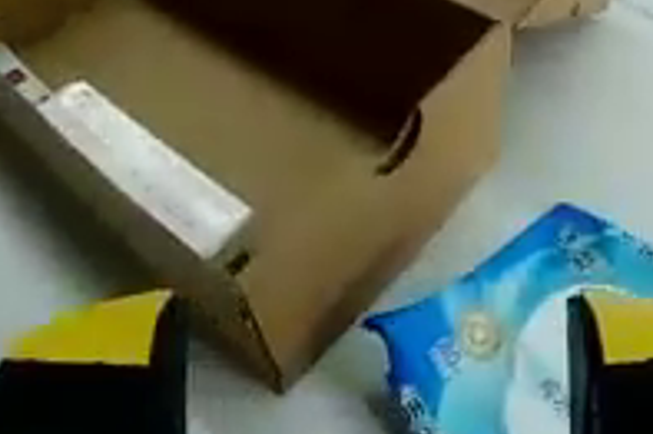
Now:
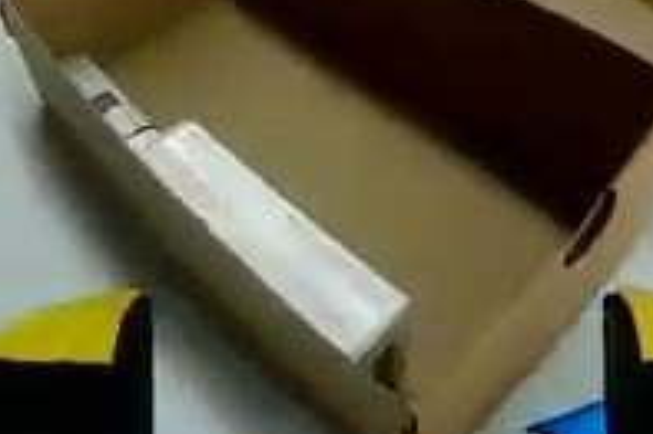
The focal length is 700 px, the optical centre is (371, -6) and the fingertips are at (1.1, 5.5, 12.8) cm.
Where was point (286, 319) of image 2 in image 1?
[152, 229]
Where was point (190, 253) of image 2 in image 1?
[85, 194]
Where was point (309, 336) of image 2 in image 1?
[173, 243]
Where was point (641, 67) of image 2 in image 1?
[461, 13]
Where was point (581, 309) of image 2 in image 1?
[423, 233]
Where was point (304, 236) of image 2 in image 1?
[174, 168]
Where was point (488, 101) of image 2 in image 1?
[341, 57]
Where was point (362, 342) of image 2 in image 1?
[213, 246]
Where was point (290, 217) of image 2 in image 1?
[162, 154]
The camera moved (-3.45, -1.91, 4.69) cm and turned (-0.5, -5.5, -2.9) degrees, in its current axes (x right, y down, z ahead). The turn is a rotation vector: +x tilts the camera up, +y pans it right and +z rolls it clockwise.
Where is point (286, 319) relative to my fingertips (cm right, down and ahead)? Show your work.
Match in image 1: (152, 229)
Lens distortion: too large to triangulate
Estimated depth ≈ 19.0 cm
Right of the camera ≈ -2.5 cm
Down from the camera ≈ 9.6 cm
Offset = (right, down, depth) - fingertips = (-2.5, 9.6, 19.0) - (1.1, 5.5, 12.8) = (-3.6, 4.1, 6.2) cm
Would the fingertips close on that exact spot? no
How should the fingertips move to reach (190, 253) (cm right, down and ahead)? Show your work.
Match in image 1: (85, 194)
Lens distortion: large, but it mostly cancels out here
With the camera's turn undone = (85, 194) rotated by (0.5, 5.5, 2.9) degrees = (152, 168)
Disparity in y = 168 - 253 = -85 px
Pixels from centre = 168 - (-6) = 174 px
Depth = (focal length * move down - pixels from centre * move ahead) / disparity = (700 * (-1.91) - 174 * 4.69) / (-85) = (-1337 - 816.06) / (-85) = -2153.06 / (-85) = 25.3 cm
Right of the camera ≈ -7.1 cm
Down from the camera ≈ 10.1 cm
Offset = (right, down, depth) - fingertips = (-7.1, 10.1, 25.3) - (1.1, 5.5, 12.8) = (-8.2, 4.6, 12.5) cm
Would the fingertips close on that exact spot? no
